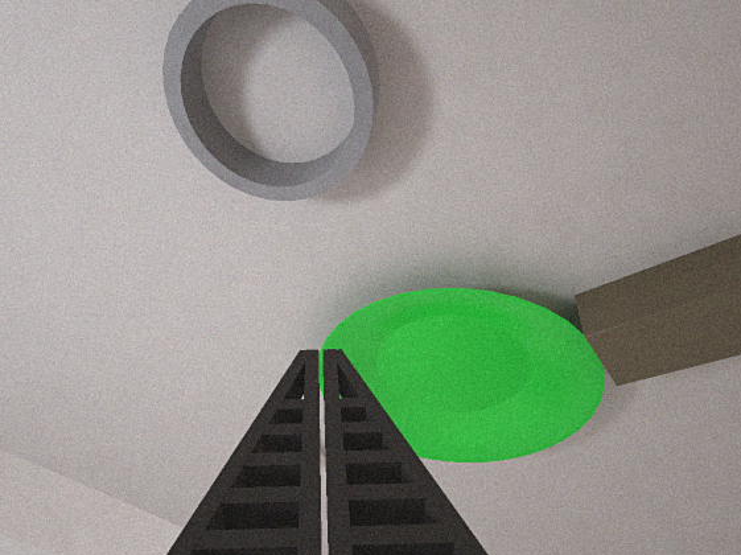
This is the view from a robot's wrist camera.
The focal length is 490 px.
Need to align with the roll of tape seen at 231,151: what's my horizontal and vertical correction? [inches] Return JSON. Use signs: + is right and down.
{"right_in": -1.7, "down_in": -1.1}
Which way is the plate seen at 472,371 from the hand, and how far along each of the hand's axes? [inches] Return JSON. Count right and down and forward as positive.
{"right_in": 4.1, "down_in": 4.6, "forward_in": 7.2}
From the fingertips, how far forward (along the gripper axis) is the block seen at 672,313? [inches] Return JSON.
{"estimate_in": 4.3}
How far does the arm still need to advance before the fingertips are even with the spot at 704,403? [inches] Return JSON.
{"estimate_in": 6.2}
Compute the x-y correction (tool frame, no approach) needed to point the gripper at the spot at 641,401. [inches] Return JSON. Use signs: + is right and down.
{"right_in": 8.5, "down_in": 5.2}
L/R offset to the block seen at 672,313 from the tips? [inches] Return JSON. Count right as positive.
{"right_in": 6.6}
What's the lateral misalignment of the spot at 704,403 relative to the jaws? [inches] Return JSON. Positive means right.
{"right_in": 9.8}
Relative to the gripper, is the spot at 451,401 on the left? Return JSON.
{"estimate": false}
